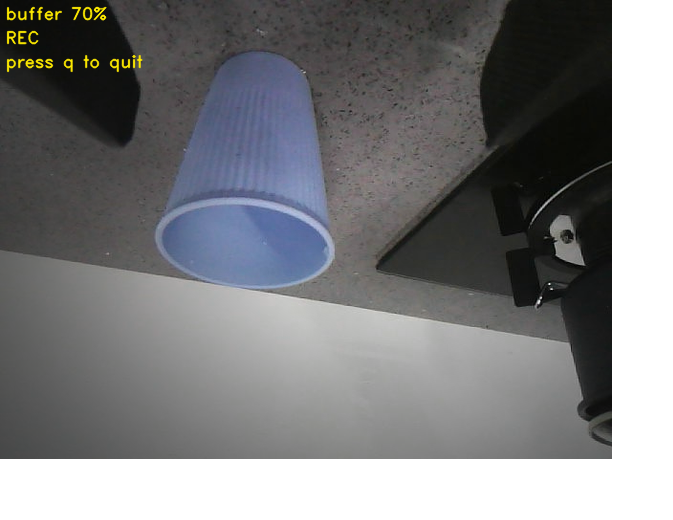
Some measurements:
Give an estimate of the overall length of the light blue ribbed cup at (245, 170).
The longest side of the light blue ribbed cup at (245, 170) is approximately 11.7cm.
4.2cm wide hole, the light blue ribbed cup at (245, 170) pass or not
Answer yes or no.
No
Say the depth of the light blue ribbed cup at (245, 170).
The camera's distance to the light blue ribbed cup at (245, 170) comes out to 19.2cm.
